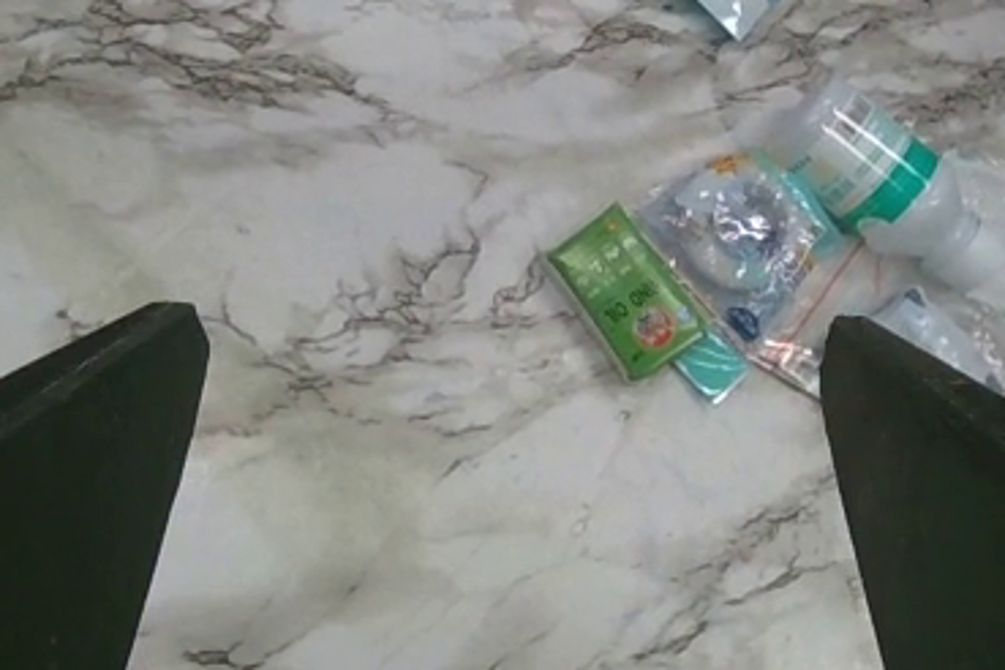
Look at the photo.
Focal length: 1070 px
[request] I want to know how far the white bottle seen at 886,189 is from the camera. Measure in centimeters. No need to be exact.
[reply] 42 centimeters.
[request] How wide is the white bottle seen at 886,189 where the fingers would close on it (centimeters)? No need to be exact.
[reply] 4 centimeters.
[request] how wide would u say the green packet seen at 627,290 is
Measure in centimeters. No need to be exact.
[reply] 4 centimeters.
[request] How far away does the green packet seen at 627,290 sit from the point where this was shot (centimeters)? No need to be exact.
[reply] 39 centimeters.
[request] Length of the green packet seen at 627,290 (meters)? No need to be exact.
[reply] 0.06 meters.
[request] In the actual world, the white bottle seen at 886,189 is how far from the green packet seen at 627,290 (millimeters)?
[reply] 112 millimeters.
